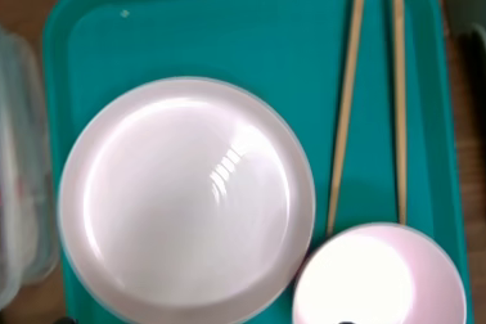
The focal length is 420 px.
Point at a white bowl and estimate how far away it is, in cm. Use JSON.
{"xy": [379, 280], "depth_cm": 31.7}
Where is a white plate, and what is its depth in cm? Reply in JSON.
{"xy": [188, 194], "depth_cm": 32.5}
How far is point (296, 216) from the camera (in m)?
0.319
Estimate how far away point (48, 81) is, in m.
0.312
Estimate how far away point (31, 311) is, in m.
0.326
